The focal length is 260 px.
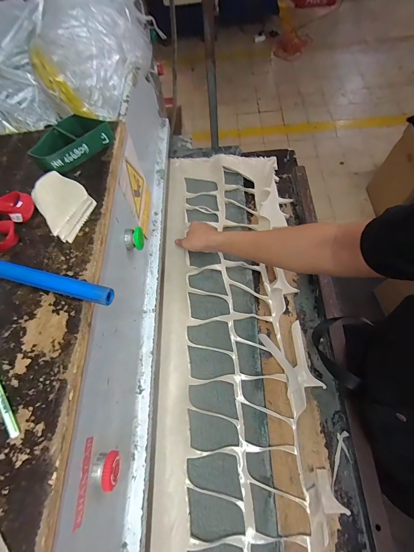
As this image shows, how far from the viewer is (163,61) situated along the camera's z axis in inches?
91.04

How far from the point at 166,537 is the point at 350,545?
308 mm

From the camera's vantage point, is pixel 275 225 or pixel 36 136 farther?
pixel 275 225

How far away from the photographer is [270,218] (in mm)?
683

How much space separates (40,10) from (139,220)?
41.9cm

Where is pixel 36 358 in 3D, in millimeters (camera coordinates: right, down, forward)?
(-181, 87, 280)

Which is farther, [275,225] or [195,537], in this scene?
[275,225]

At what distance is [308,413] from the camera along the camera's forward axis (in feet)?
1.718

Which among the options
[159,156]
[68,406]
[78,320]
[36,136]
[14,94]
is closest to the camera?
[68,406]

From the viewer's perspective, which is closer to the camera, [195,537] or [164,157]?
[195,537]

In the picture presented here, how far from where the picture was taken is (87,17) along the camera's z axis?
18.23 inches

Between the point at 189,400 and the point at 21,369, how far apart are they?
345 millimetres

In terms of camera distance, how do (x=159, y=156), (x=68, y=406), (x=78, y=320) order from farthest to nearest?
(x=159, y=156), (x=78, y=320), (x=68, y=406)

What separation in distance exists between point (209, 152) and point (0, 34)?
1.766 feet

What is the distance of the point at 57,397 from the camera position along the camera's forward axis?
260mm

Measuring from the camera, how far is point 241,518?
46.0 cm

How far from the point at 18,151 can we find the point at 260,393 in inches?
24.21

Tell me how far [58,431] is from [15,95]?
0.642 metres

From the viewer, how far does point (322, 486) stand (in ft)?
1.539

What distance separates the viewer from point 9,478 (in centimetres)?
23.6

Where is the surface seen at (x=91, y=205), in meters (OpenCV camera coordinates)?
(-0.156, -0.095, 0.359)

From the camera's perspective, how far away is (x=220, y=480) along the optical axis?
48.5 centimetres

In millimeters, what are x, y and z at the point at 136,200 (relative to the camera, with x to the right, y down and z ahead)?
(-137, -146, 513)
